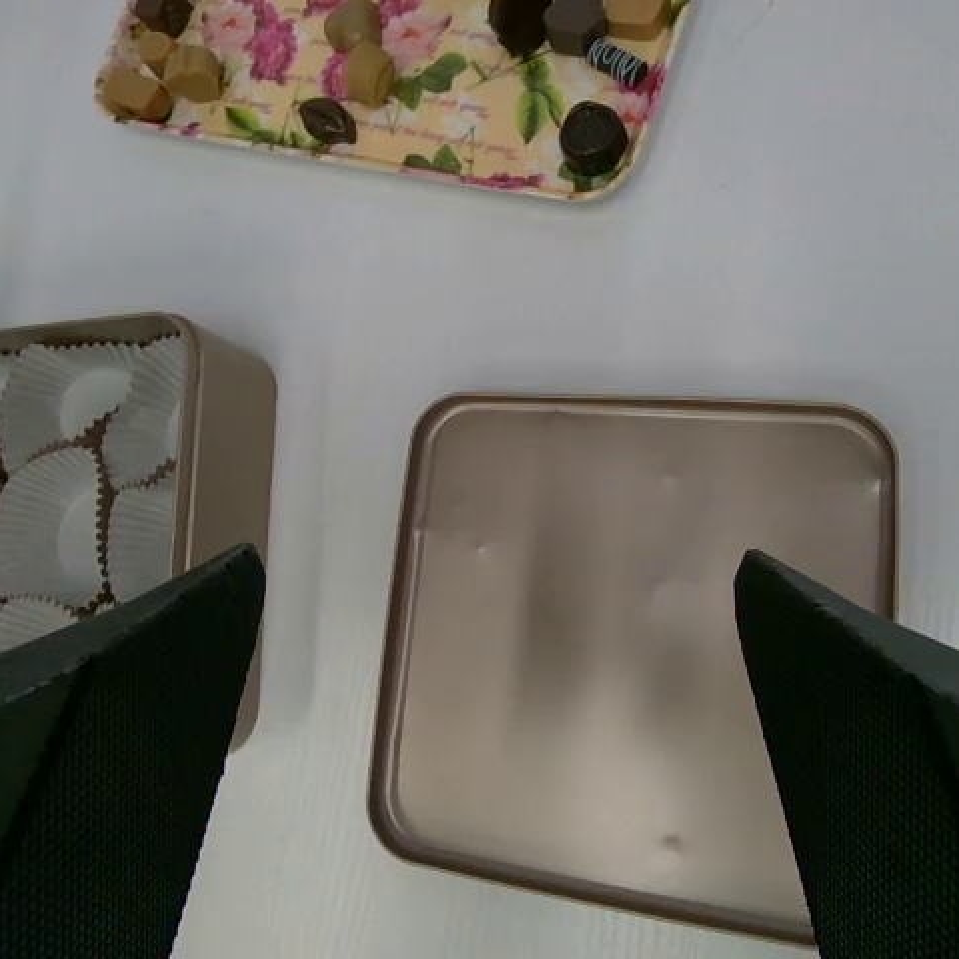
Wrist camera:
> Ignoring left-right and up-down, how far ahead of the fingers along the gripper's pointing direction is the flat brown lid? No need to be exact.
Approx. 5 centimeters.
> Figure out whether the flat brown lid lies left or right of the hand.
Right.
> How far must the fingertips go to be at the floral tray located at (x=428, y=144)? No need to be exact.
Approx. 27 centimeters.
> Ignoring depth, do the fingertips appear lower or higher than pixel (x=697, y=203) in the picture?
Lower.
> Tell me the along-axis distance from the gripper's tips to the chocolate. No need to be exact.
Approx. 23 centimeters.
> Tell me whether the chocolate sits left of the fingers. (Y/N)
N.
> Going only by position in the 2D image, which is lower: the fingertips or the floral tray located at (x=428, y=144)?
The fingertips.
